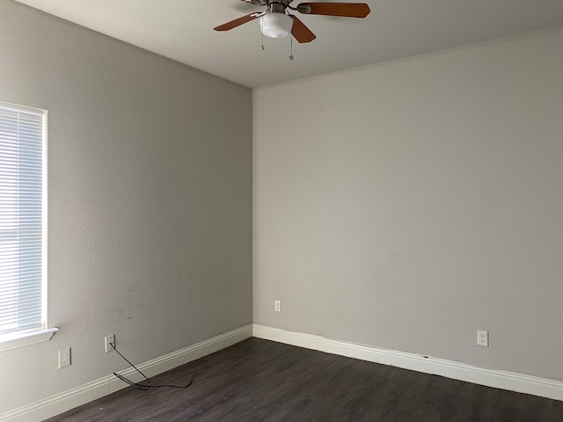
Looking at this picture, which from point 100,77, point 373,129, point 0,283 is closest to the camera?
point 0,283

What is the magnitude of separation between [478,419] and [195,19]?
3.25 metres

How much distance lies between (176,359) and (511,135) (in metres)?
3.28

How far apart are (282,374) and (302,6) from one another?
276 centimetres

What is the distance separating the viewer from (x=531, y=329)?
3.08 metres

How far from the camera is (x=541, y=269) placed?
10.0 ft

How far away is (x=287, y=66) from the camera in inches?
149

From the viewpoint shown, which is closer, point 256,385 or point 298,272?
point 256,385

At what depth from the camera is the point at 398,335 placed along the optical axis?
3637 mm

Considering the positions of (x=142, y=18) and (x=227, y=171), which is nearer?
(x=142, y=18)

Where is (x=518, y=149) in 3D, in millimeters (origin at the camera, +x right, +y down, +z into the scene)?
(1783, -466, 3133)

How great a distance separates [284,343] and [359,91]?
2.58m

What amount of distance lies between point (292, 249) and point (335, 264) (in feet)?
1.65

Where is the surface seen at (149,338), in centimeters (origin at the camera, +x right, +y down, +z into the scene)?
(-109, 104, 342)

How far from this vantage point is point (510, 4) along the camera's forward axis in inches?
104

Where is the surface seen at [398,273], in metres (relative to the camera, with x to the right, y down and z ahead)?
(1.03, 0.55, 3.64)

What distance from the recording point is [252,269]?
451 centimetres

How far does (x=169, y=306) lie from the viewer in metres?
3.59

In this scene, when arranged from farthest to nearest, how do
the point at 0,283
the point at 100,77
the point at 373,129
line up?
the point at 373,129, the point at 100,77, the point at 0,283

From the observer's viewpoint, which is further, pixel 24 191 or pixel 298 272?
pixel 298 272

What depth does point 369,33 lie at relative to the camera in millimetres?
3074

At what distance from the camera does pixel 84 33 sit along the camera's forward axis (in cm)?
297

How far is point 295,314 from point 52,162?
8.52 feet
